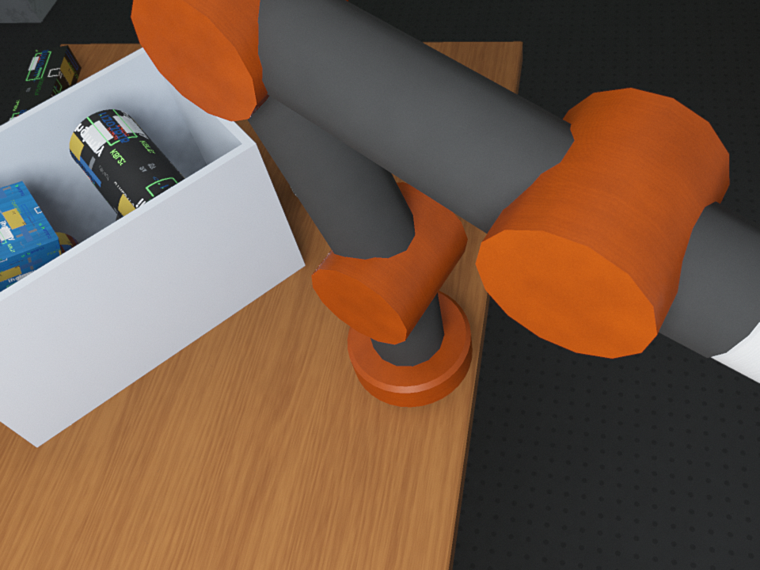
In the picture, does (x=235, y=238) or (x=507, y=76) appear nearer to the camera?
(x=235, y=238)

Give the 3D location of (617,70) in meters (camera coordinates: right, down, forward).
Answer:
(0.572, -0.517, 1.738)

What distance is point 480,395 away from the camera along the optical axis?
1.309 meters

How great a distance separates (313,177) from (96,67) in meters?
0.681

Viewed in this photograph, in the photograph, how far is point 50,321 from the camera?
57.8cm

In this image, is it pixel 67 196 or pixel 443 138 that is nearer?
pixel 443 138

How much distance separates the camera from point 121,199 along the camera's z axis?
2.038ft

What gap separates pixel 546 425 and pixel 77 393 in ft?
2.764

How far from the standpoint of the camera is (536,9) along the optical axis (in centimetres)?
192.2

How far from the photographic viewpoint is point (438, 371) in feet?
1.966

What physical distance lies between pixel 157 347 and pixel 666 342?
97.0cm

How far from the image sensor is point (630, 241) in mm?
278

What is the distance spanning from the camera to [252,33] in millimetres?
362

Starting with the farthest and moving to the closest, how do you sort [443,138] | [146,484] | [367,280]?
[146,484] > [367,280] > [443,138]

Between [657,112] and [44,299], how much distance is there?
0.465 metres

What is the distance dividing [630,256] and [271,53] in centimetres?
20.4

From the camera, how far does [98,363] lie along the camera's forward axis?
64.0cm

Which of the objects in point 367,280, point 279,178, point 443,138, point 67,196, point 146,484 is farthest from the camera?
point 279,178

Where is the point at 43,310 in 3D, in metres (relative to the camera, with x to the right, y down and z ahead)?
(-0.265, 0.020, 0.568)

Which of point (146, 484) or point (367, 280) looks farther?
point (146, 484)

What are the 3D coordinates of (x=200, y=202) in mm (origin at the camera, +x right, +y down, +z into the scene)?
(-148, -68, 596)

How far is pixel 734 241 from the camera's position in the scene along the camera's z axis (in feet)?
0.986

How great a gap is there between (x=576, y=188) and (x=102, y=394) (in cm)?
52.5
